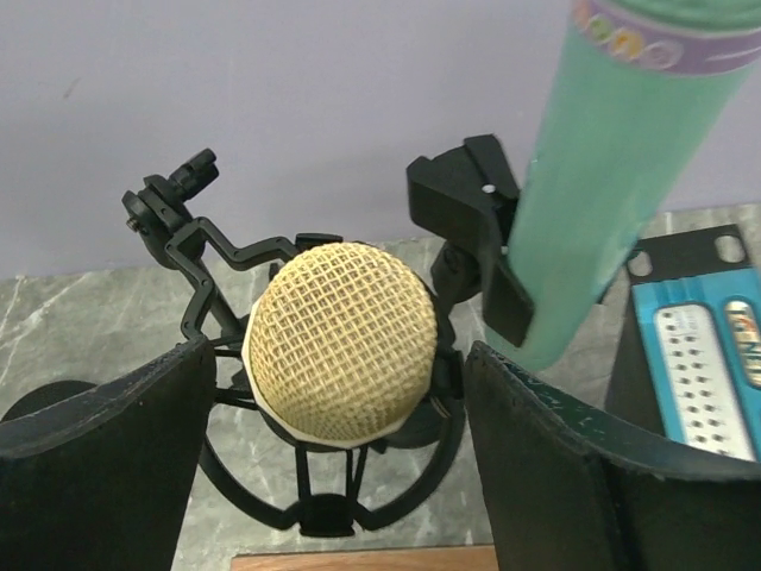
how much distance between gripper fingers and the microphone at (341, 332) The fingertips are 30 millimeters from the microphone at (341, 332).
